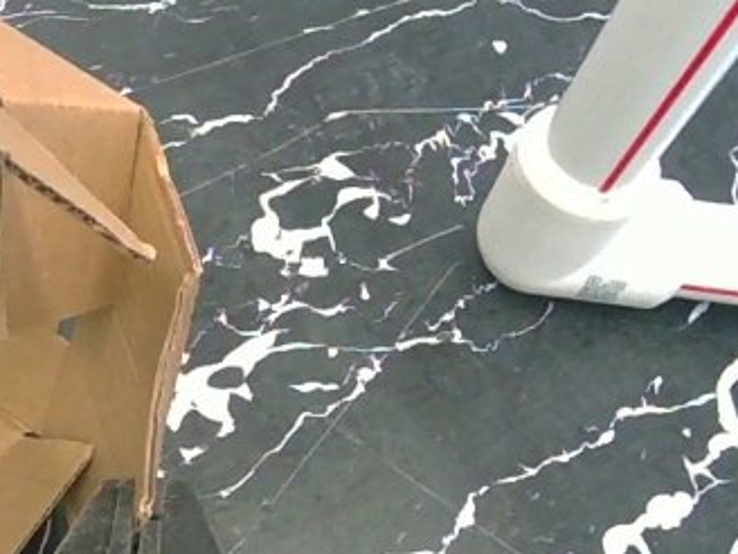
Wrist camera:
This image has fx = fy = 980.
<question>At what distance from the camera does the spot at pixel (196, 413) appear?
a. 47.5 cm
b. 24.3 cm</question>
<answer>b</answer>
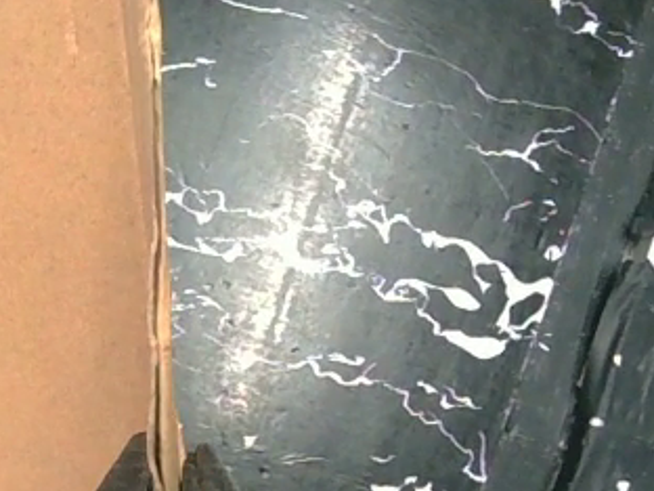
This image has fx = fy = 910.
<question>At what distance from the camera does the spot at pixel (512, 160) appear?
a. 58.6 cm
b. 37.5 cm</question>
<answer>b</answer>
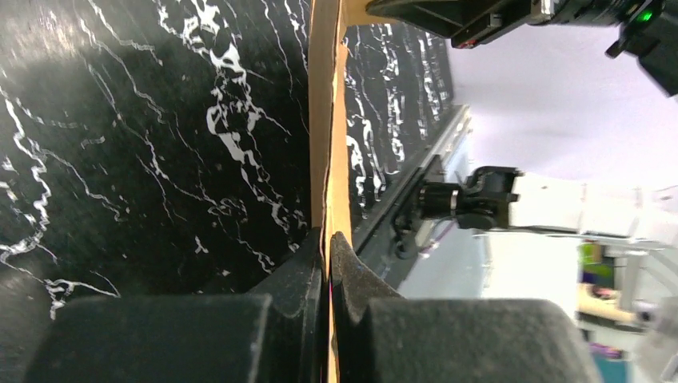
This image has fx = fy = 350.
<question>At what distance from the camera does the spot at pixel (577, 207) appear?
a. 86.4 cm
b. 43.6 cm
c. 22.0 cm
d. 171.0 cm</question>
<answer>b</answer>
